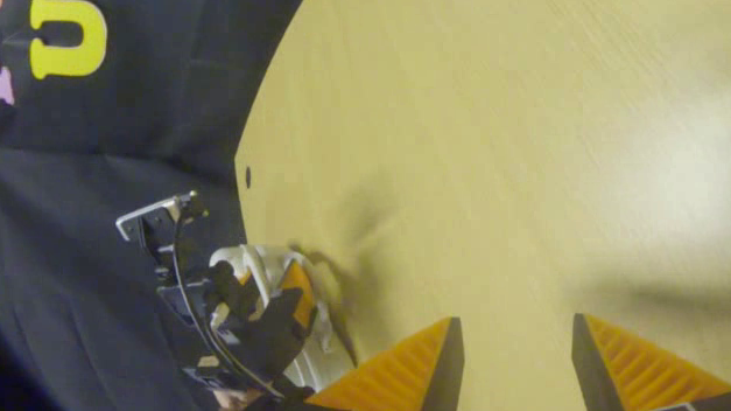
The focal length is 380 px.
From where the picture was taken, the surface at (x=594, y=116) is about 0.18 meters away.
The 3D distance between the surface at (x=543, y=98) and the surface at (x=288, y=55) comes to 0.50 meters.
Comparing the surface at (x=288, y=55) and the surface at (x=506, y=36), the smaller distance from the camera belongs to the surface at (x=506, y=36).
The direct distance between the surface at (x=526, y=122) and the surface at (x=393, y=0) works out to 0.23 meters.
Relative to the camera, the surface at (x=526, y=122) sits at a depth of 0.22 meters.
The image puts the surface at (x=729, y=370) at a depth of 0.11 meters.
